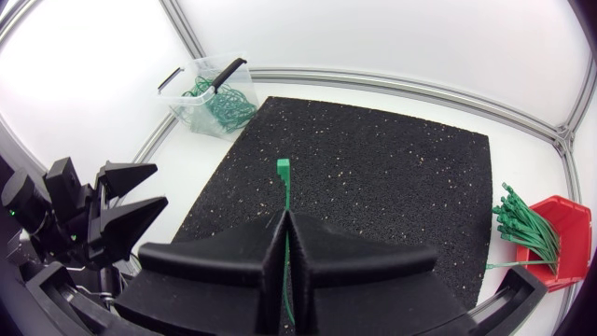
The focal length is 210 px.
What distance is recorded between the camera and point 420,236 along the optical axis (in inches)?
11.06

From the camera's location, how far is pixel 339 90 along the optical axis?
21.95 inches

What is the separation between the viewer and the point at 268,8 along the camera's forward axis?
489mm

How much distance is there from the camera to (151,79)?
0.608m

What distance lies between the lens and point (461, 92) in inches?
15.40

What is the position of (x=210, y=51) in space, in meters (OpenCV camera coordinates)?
(-0.320, -0.425, 0.736)

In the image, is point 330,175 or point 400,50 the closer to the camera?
point 330,175

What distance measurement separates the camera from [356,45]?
478 millimetres

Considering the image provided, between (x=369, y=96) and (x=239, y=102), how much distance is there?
1.115ft

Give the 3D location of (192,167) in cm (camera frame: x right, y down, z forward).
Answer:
(-26.6, 2.7, 53.9)

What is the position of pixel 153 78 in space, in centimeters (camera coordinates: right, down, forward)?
(-49.2, -28.4, 61.3)

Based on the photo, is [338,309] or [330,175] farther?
[330,175]

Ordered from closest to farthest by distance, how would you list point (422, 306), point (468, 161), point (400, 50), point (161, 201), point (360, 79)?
point (422, 306) < point (161, 201) < point (468, 161) < point (400, 50) < point (360, 79)

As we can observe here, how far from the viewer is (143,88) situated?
587mm

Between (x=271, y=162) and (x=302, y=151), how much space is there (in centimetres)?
7.0

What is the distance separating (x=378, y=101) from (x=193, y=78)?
0.581 metres

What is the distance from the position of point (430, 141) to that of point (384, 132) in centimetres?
10.5

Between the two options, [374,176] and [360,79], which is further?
[360,79]

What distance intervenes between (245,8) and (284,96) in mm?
303

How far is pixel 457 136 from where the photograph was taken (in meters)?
0.356

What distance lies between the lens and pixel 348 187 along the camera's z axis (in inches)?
14.72

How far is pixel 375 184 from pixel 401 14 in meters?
0.382

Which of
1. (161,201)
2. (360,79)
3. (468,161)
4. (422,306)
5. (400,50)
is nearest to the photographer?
(422,306)
